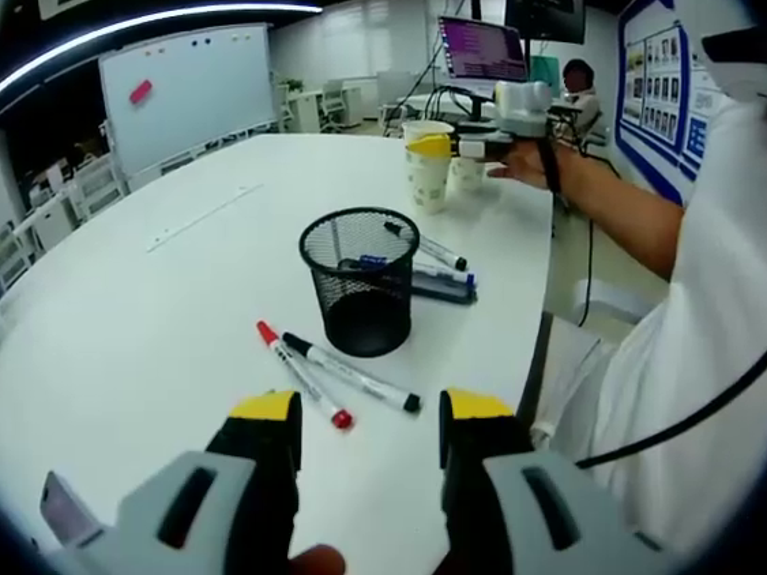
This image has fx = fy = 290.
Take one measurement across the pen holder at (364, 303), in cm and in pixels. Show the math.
Physical span ≈ 12.8 cm
Edges: (359, 207), (359, 356)
Apparent span = 356 - 207 = 149 px
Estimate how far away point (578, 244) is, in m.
1.583
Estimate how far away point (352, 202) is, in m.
0.488
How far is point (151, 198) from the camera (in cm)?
67.9
